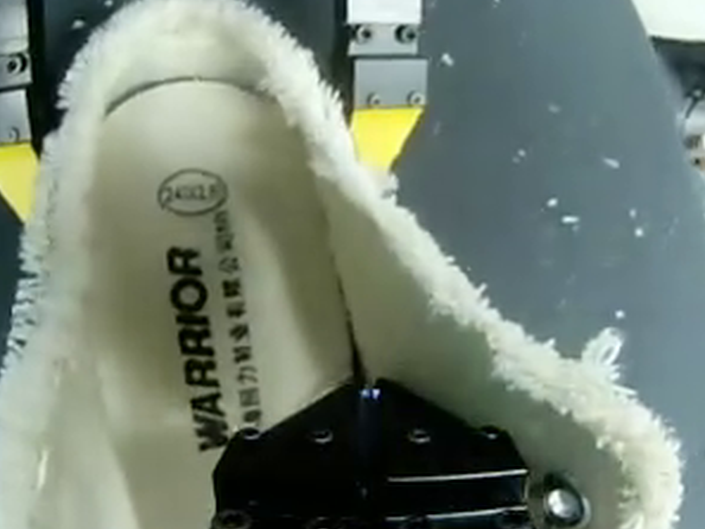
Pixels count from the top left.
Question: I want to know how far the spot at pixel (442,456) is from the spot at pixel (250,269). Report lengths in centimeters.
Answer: ~6.5 centimeters.

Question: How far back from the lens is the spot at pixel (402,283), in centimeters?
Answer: ~9.7 centimeters.

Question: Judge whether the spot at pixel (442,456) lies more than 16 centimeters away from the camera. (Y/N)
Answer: N.

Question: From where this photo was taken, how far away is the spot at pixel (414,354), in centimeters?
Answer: ~10.1 centimeters.

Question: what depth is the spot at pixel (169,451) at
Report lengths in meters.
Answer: ~0.105 meters.

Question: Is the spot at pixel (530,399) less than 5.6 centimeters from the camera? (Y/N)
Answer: N.

